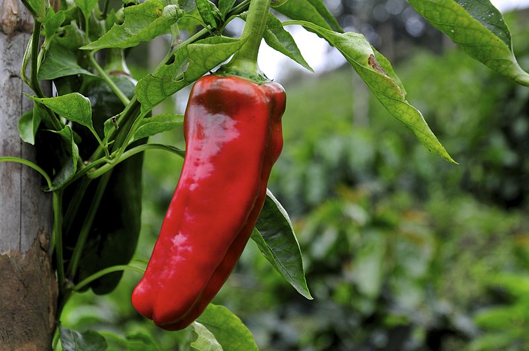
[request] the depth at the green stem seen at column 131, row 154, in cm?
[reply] 54.8 cm
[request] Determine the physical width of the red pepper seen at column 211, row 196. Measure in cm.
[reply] 4.9 cm
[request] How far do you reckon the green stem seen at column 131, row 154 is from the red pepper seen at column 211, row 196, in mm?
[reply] 74 mm
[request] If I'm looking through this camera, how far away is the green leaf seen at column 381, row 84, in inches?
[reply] 20.0 in
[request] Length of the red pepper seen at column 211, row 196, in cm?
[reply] 14.9 cm
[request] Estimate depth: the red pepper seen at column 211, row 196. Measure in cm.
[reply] 50.3 cm
